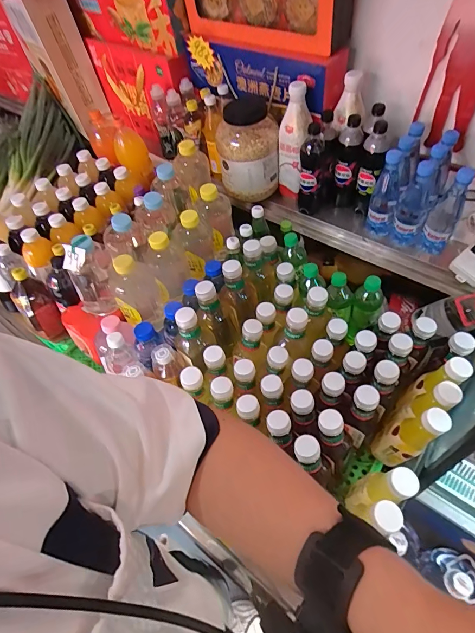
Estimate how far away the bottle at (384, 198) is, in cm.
89.7
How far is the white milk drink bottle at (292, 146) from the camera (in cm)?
94.9
